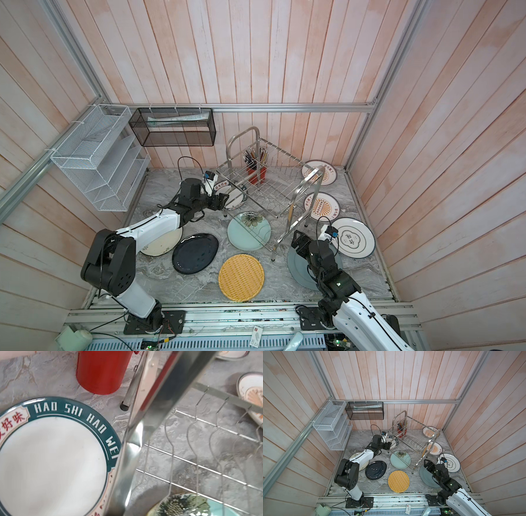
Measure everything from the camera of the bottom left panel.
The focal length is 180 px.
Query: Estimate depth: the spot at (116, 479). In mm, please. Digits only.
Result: 119
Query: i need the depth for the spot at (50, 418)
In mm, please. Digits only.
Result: 270
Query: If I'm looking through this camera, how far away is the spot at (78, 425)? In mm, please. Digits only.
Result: 281
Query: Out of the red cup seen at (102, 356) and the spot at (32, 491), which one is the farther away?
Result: red cup seen at (102, 356)
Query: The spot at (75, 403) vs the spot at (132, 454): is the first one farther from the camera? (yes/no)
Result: Yes.
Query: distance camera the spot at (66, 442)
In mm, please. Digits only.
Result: 269
